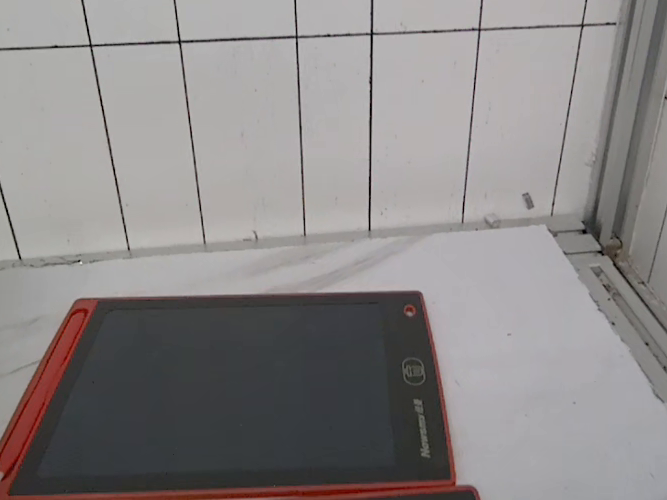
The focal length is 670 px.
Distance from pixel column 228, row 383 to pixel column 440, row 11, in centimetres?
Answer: Best guess: 26.9 centimetres.
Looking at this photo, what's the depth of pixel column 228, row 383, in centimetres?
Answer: It's about 37.5 centimetres away.
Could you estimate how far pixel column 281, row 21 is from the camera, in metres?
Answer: Approximately 0.448 metres.
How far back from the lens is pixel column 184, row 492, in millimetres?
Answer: The depth is 320 millimetres.
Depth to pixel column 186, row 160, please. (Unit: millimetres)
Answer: I'd say 490 millimetres.
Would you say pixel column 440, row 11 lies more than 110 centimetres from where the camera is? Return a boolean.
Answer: False
